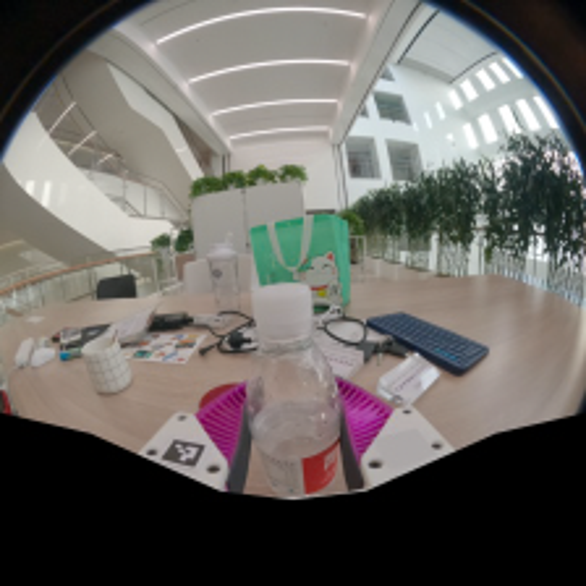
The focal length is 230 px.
the white cylinder seen at (223, 275) camera range (millimeters) = 610
the point at (129, 414) camera range (millimeters) = 214
the point at (244, 202) camera range (millimeters) = 2765
the green tote bag seen at (307, 249) camera range (millimeters) = 580
the dark blue keyboard-like slab seen at (427, 341) camera range (millimeters) = 359
